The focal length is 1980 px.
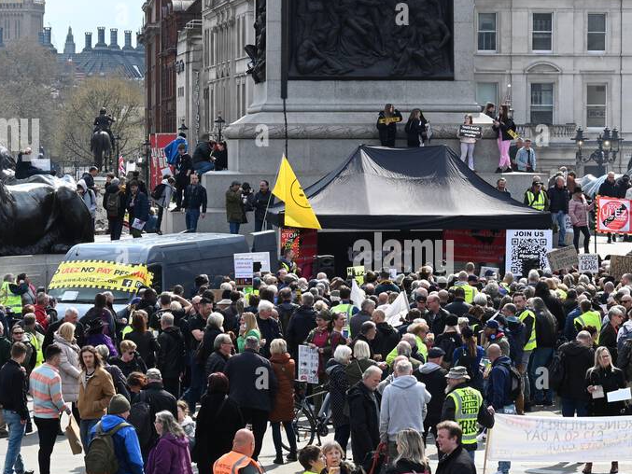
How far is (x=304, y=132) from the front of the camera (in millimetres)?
38006

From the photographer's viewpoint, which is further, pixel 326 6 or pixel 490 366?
pixel 326 6

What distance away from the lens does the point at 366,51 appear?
3813cm

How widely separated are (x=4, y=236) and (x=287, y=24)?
698 centimetres

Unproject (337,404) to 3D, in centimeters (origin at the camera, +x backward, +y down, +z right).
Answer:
(-1901, 161, 21)

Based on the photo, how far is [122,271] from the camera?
28.2 metres

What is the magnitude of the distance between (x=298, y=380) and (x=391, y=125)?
15.1m

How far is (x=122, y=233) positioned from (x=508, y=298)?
879 inches

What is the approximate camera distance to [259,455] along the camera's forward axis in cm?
2131

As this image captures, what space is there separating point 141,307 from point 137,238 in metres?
7.51

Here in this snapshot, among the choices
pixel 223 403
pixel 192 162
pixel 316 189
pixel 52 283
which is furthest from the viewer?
pixel 192 162

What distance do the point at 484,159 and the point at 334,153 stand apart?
298cm

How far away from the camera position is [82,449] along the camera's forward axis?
67.0ft

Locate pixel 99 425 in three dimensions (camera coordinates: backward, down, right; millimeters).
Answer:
(-16099, 1535, -1757)

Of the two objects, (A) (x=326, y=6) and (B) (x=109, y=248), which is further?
(A) (x=326, y=6)

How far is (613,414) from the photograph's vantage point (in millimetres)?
19963

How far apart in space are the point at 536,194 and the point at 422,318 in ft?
44.3

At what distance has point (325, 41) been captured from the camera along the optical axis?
38.2m

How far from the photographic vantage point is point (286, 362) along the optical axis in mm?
19908

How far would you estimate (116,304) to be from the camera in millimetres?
28199

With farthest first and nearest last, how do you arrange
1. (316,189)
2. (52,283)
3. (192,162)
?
(192,162)
(316,189)
(52,283)

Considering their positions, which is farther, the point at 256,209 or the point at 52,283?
the point at 256,209

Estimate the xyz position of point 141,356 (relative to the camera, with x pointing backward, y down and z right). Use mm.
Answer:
(-21872, 1324, -1924)
